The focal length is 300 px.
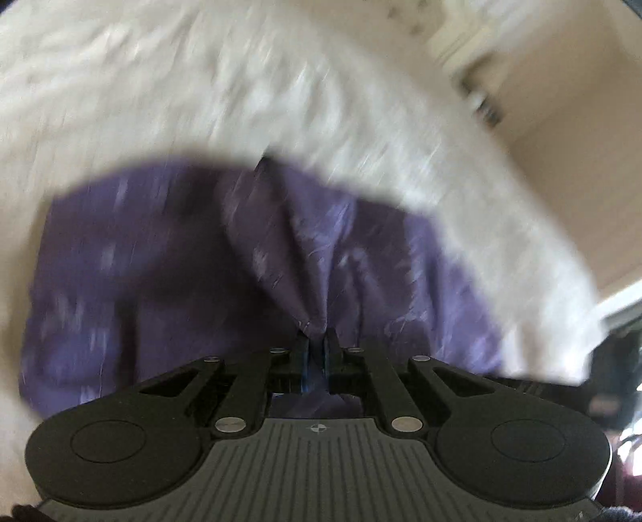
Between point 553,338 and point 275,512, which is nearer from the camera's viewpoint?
point 275,512

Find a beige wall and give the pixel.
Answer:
(562, 141)

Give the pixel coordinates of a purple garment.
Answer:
[169,280]

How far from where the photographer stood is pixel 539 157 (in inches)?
53.73

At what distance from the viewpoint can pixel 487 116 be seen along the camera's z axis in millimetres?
1453

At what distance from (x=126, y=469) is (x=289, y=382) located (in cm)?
6.5

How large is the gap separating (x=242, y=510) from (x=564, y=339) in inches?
23.12

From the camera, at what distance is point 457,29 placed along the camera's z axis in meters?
1.06

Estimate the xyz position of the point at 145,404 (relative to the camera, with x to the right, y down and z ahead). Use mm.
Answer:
(-45, 36, 61)

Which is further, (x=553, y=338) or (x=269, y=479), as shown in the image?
(x=553, y=338)

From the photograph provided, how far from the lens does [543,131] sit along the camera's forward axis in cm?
132.8

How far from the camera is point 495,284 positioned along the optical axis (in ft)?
1.27

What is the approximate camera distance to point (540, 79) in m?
1.15

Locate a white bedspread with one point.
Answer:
(200, 88)

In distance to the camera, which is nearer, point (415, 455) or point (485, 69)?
point (415, 455)

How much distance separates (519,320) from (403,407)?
0.42 meters

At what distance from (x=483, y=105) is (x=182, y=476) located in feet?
6.44

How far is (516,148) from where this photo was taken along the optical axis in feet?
5.02

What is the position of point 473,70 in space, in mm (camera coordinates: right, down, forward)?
(883, -1122, 1273)

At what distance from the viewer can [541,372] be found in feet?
1.15
